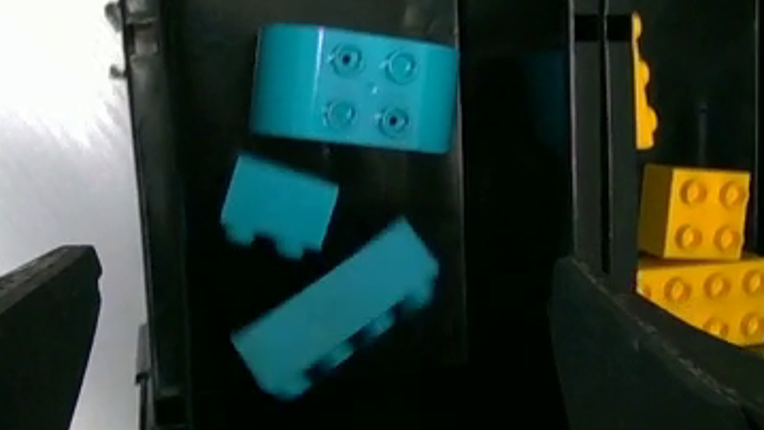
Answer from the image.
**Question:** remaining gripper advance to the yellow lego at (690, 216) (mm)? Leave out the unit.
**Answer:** 95

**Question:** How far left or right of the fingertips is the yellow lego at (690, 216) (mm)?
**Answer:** right by 123

